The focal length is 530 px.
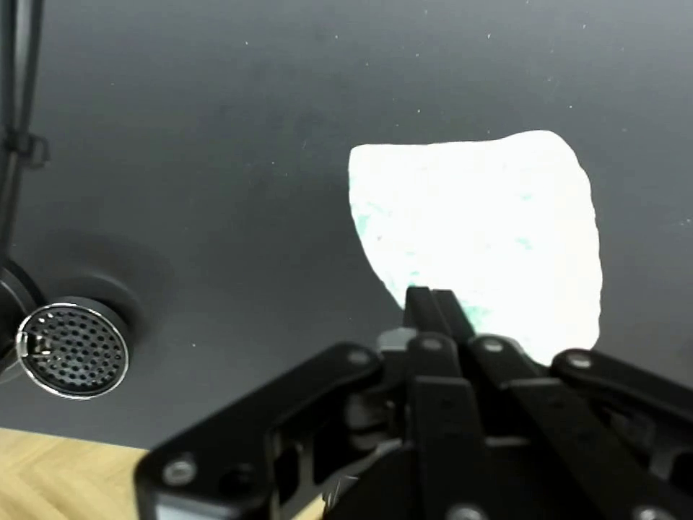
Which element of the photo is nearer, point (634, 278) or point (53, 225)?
point (53, 225)

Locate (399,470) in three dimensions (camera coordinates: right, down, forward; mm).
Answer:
(9, 35, 89)

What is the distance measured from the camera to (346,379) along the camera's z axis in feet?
0.364

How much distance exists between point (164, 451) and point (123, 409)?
17.83 inches

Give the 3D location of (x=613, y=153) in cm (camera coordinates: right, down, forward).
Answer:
(21.3, -8.5, 42.8)

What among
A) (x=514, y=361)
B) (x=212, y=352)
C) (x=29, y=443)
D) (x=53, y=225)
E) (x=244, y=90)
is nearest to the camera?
(x=514, y=361)

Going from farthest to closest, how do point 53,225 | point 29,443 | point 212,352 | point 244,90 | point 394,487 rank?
point 29,443 → point 212,352 → point 53,225 → point 244,90 → point 394,487

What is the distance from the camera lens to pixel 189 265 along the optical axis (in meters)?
0.439

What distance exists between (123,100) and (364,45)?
7.12 inches

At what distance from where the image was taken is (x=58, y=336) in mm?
435

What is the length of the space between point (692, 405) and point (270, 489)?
0.274ft

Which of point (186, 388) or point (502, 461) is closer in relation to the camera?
point (502, 461)

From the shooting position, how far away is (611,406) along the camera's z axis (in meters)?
0.112

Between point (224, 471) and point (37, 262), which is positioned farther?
point (37, 262)

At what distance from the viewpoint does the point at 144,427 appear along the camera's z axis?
500 millimetres

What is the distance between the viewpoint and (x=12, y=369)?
0.459 metres

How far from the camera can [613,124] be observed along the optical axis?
16.52 inches

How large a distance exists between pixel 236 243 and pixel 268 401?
0.343 m

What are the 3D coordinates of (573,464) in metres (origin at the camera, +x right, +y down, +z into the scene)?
(0.035, 0.032, 0.082)

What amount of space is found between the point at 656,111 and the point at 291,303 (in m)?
0.330

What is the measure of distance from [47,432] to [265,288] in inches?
10.28

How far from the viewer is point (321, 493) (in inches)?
4.36

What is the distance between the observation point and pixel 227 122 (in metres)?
0.399
